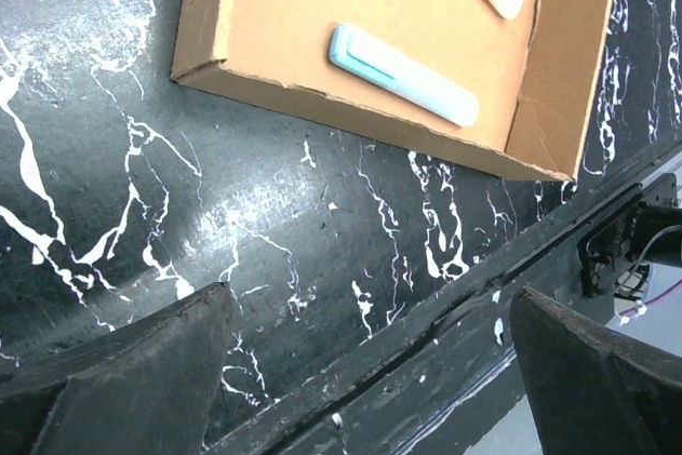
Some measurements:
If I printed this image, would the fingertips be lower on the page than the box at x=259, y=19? yes
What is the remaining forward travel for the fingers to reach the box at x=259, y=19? about 0.160 m
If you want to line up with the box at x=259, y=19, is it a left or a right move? left
